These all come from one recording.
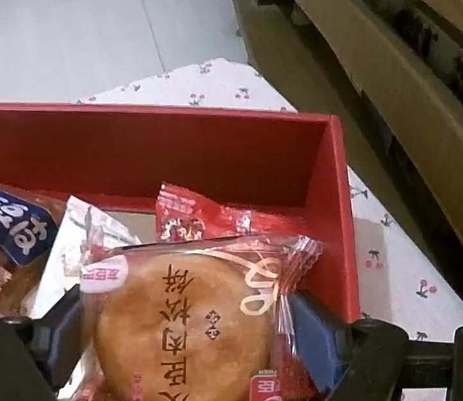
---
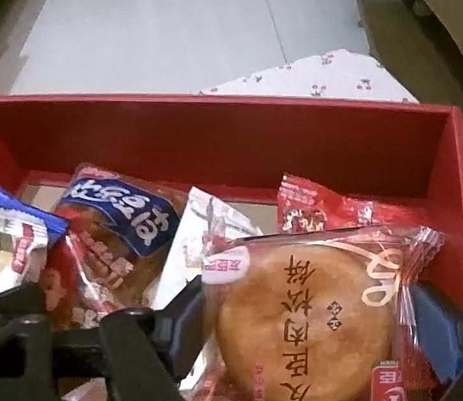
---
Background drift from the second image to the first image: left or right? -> left
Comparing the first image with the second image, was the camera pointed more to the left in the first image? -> no
